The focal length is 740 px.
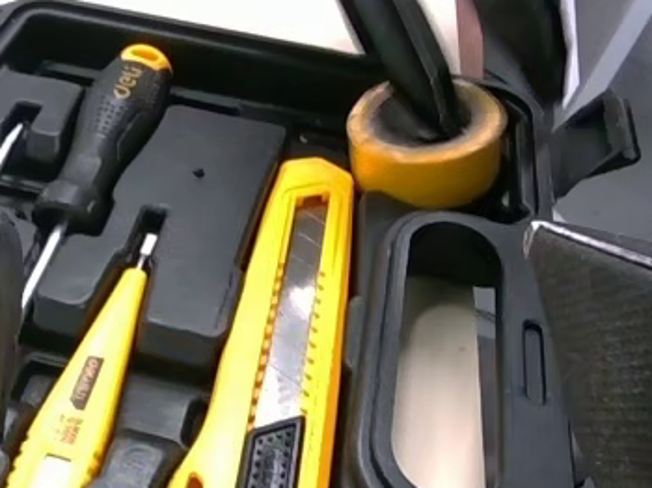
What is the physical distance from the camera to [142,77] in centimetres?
24.3

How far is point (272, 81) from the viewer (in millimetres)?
263

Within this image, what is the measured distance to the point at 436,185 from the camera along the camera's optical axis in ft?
0.735

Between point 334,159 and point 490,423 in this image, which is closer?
point 490,423

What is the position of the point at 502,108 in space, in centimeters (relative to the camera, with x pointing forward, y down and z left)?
(24.2, -4.2, -5.4)

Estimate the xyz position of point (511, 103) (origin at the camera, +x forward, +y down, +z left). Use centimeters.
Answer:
(25.5, -4.6, -6.0)

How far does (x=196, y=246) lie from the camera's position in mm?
205

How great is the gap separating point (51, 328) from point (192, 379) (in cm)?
3.9

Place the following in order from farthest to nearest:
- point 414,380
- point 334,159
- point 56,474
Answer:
point 334,159, point 414,380, point 56,474

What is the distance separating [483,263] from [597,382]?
12.8cm

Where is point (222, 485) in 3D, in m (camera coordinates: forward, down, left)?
(0.159, 0.054, 0.023)

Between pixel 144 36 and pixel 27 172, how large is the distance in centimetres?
7.3

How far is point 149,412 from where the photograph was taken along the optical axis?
0.175 meters

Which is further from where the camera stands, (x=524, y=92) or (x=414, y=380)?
(x=524, y=92)

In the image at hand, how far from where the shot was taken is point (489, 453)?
16.9 centimetres

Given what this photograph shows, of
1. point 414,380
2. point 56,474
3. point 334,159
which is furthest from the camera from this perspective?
point 334,159

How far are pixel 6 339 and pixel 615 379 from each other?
70 mm

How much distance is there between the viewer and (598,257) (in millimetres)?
86

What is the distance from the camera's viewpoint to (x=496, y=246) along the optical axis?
0.683 feet

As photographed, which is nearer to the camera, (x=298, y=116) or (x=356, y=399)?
(x=356, y=399)

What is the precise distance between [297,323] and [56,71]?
0.140 m

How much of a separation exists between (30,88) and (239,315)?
0.115 m

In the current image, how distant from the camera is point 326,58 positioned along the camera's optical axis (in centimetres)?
26.0
